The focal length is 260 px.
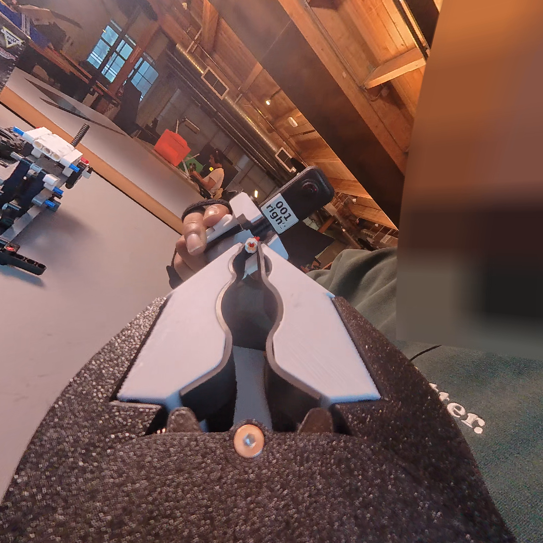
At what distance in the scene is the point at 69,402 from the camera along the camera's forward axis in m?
0.06

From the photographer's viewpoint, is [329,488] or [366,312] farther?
[366,312]

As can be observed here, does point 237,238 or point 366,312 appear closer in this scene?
point 237,238

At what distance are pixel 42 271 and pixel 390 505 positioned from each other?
0.928ft

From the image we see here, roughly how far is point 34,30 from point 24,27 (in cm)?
21.0

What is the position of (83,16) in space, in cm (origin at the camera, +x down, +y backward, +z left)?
(-354.7, -356.5, 263.9)

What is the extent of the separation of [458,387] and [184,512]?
27.1 centimetres

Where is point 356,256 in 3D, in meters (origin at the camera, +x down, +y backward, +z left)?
(-0.024, -0.450, -0.139)

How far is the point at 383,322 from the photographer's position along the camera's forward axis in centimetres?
33.1

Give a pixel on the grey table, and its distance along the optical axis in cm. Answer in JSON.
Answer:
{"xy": [61, 301], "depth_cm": 22.0}

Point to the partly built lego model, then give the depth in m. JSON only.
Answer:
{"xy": [27, 178], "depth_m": 0.267}

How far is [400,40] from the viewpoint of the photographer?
3188mm

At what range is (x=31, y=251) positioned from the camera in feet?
0.79

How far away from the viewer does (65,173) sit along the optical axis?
307 millimetres

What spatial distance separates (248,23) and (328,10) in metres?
1.04

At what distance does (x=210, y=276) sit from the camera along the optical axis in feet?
0.35

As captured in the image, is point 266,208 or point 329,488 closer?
point 329,488

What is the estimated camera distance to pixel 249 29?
3.59 m

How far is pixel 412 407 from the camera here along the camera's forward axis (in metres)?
0.06
